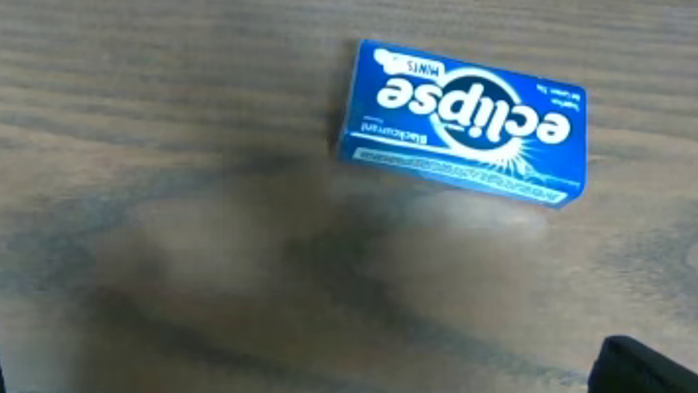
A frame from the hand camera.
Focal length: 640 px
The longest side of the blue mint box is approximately 0.075 meters.
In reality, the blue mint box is 0.039 meters wide.
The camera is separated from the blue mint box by 0.198 meters.
